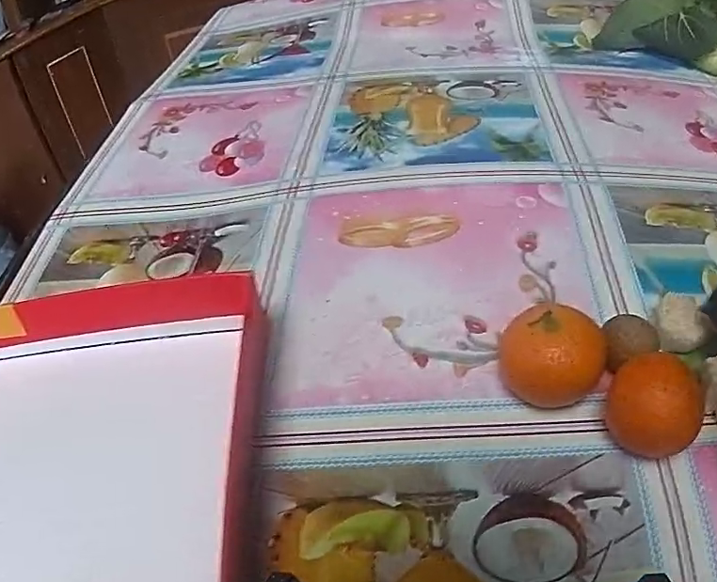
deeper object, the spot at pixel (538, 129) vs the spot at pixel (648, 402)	the spot at pixel (538, 129)
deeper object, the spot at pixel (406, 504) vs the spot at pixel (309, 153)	the spot at pixel (309, 153)
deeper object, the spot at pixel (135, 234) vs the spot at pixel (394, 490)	the spot at pixel (135, 234)
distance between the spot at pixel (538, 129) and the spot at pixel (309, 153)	0.130 m
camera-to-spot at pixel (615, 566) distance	0.141 m
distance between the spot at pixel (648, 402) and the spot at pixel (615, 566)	0.050 m
